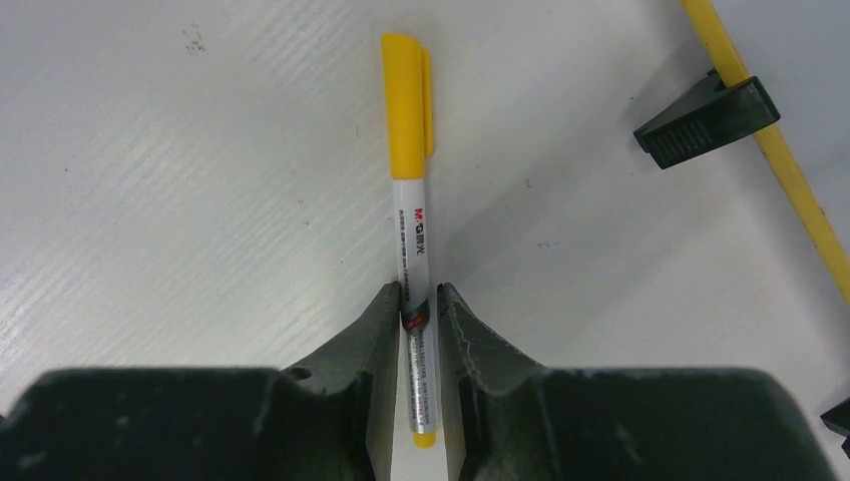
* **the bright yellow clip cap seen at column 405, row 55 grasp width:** 1.4 centimetres
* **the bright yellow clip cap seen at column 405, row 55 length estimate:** 4.1 centimetres
